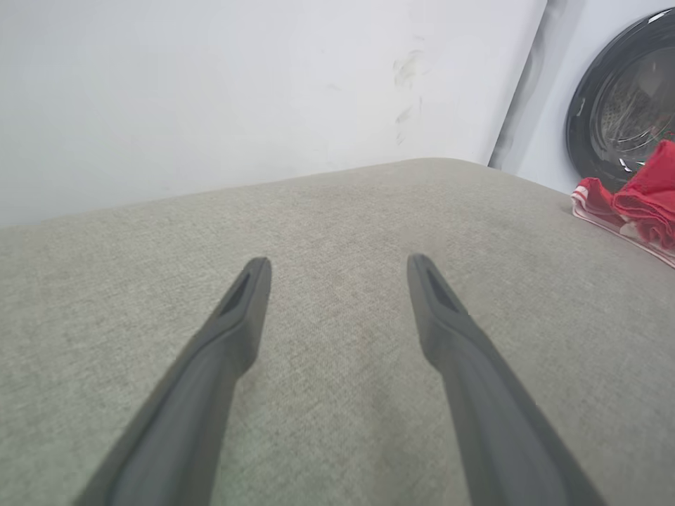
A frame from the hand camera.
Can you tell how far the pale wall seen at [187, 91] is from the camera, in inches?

Depth: 16.3in.

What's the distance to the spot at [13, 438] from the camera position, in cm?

That's 10.9cm.

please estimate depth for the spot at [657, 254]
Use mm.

Approximately 306mm.

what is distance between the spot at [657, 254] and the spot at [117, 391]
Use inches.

Somewhere around 16.9in.

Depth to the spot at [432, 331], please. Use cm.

7.9cm, roughly.

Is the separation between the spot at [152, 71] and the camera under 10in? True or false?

False.

